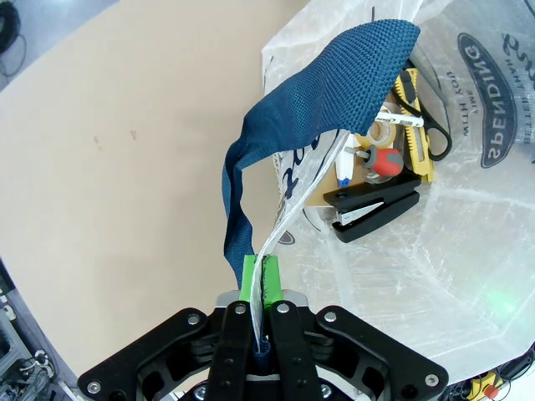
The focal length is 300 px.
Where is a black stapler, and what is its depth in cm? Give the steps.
Location: (364, 206)
Edge pixels: (370, 182), (384, 224)
Size in the image = sqrt((384 - 370)**2 + (224 - 182)**2) = 44 px
Real size ~ 5.0 cm
Distance = focal length * real size / size in the image = 300 * 5.0 / 44 = 34.1 cm
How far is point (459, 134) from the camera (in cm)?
28.7
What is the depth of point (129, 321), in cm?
41.8
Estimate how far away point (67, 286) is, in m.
0.41
